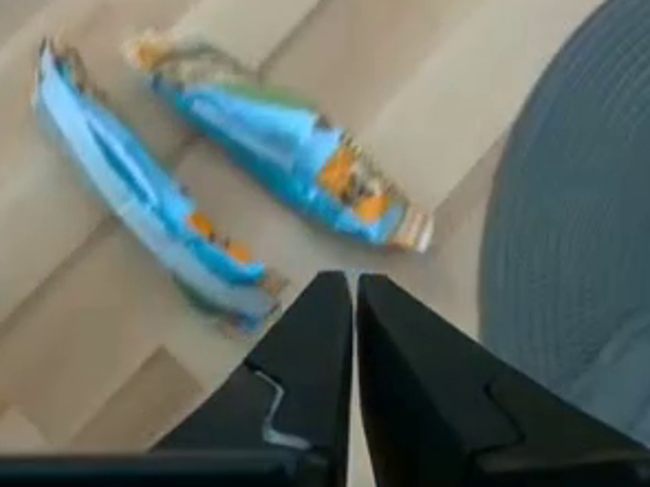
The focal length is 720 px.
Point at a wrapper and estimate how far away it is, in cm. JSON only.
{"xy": [285, 142], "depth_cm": 26.4}
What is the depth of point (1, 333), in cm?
26.6
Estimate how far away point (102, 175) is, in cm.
25.4
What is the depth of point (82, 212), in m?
0.278
